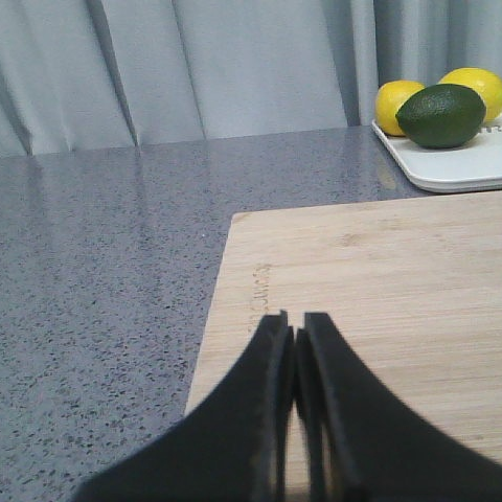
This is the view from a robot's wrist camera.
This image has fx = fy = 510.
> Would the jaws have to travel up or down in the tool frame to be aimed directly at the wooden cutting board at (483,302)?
down
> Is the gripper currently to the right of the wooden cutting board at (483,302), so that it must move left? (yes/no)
no
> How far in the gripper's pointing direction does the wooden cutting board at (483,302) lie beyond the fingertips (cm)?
12.2
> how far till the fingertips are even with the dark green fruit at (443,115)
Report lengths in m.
0.413
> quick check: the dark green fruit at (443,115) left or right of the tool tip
right
